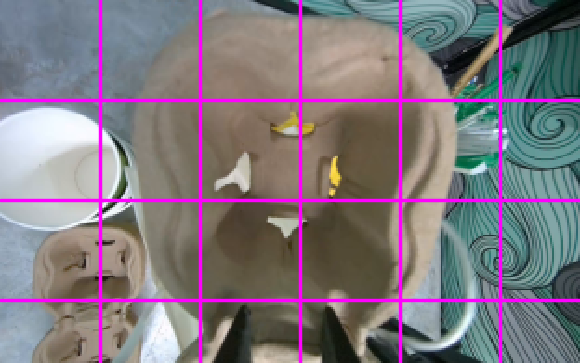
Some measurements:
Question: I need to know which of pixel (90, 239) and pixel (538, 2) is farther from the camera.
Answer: Looks like pixel (538, 2).

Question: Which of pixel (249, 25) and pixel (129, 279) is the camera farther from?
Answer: Pixel (129, 279) is farther.

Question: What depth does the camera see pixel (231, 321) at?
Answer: Roughly 8.7cm.

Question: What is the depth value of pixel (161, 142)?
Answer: About 7.0cm.

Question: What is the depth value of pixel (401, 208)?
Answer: That's 8.0cm.

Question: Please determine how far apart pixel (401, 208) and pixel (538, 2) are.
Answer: That's roughly 73.2cm.

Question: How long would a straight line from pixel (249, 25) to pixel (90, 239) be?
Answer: Roughly 36.5cm.

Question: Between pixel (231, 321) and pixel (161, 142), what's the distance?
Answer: About 6.8cm, straight-line.

